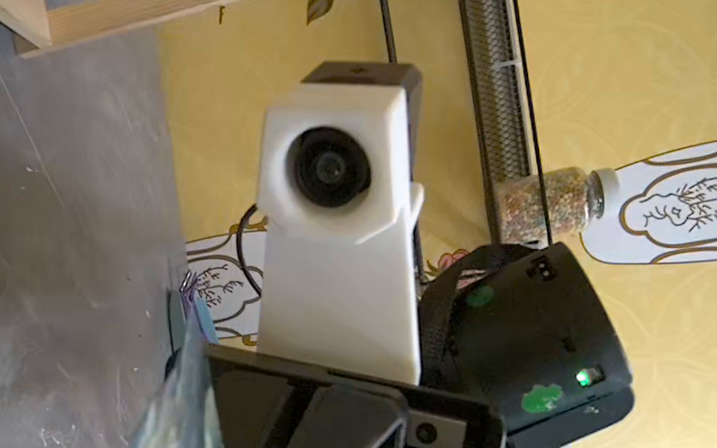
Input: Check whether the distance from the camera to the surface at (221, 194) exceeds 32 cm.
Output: Yep
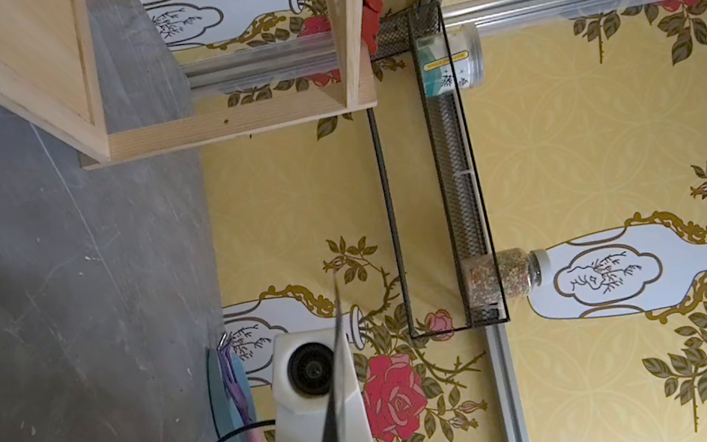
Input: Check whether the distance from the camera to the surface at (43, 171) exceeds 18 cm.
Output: Yep
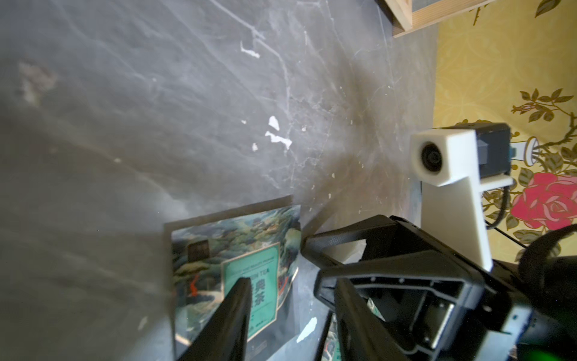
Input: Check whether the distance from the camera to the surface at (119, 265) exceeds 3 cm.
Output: Yep
